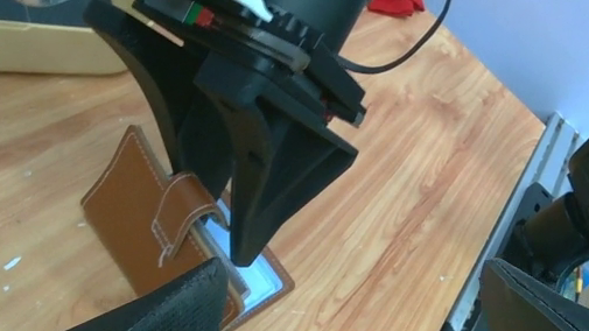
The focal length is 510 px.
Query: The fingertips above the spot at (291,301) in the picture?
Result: yes
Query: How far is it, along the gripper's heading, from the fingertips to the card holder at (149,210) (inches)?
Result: approximately 2.7 inches
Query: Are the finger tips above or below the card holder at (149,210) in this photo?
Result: below
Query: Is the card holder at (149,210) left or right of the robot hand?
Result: left
